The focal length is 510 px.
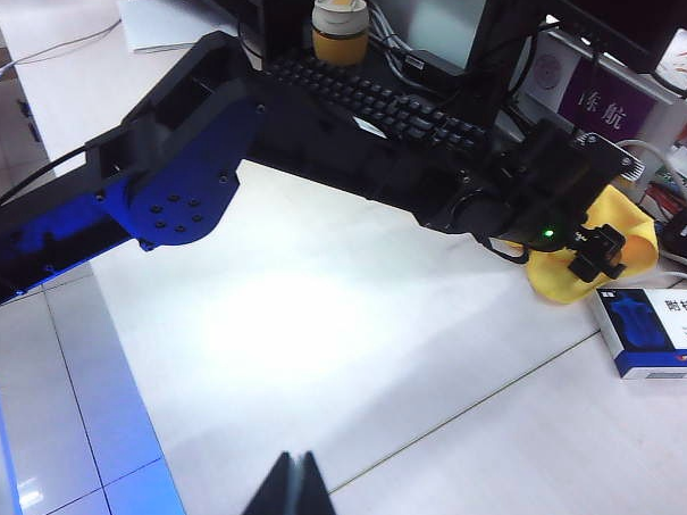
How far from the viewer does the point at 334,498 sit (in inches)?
16.30

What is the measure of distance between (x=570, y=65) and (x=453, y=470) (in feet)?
1.641

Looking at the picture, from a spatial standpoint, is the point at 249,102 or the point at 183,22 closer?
the point at 249,102

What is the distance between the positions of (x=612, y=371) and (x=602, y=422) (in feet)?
0.202

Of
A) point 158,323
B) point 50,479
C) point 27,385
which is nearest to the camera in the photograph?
point 158,323

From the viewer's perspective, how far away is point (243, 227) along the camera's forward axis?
61.5 centimetres

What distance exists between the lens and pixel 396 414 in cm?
46.7

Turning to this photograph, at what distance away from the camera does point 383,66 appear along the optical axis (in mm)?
874

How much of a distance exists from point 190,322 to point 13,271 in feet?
0.648

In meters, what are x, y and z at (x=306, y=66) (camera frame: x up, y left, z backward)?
(0.289, 0.057, -0.785)

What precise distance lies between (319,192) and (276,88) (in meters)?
0.350

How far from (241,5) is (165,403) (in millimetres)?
717

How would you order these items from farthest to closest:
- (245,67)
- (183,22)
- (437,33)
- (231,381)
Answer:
(183,22)
(437,33)
(231,381)
(245,67)

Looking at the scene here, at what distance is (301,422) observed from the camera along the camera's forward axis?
1.497 feet

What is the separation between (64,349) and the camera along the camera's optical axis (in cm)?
149.1

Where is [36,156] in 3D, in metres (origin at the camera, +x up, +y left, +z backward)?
(0.403, 1.223, -2.071)

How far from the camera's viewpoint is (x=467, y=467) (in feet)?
1.438

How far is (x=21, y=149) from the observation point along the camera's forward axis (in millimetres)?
2092

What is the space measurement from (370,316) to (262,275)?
12.8 cm

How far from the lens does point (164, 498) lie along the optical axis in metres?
1.229

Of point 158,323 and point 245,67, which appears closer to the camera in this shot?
point 245,67

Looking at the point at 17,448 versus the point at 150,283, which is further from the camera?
the point at 17,448

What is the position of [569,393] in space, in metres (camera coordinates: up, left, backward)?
(-0.129, -0.214, -0.492)
